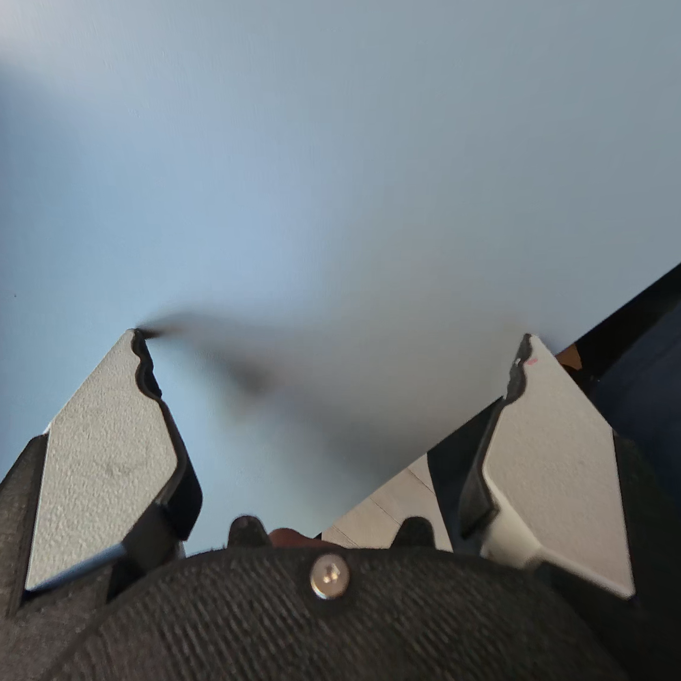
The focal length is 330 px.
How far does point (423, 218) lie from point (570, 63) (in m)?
0.07

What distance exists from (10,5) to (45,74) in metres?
0.02

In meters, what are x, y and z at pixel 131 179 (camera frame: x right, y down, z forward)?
(-0.078, -0.059, 0.121)

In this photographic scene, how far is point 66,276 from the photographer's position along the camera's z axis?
0.425 feet

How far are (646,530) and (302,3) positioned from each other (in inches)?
6.55

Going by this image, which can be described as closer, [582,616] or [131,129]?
[582,616]

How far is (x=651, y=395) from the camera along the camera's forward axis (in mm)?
123

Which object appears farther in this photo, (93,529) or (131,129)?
(131,129)

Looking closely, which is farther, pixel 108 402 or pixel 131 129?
pixel 131 129

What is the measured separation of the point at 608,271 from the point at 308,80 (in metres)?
0.14

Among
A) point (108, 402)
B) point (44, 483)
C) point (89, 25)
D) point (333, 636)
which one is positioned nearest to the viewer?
point (333, 636)

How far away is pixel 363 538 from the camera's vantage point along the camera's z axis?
1091mm

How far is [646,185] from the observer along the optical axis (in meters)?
0.13

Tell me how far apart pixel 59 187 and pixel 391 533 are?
119.2 centimetres

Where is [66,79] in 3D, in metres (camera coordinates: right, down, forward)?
(-0.094, -0.089, 0.112)

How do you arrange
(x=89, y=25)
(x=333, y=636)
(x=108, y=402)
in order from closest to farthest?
(x=333, y=636) < (x=108, y=402) < (x=89, y=25)

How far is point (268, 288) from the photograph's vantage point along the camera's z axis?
0.13 m

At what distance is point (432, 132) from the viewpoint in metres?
0.12

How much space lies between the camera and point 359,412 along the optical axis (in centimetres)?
14.9

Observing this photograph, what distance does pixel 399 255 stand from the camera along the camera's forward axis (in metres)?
0.13

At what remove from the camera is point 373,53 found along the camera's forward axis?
113mm

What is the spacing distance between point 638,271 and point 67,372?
0.24 metres

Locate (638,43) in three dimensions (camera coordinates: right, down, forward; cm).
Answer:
(9.9, -9.9, 11.4)
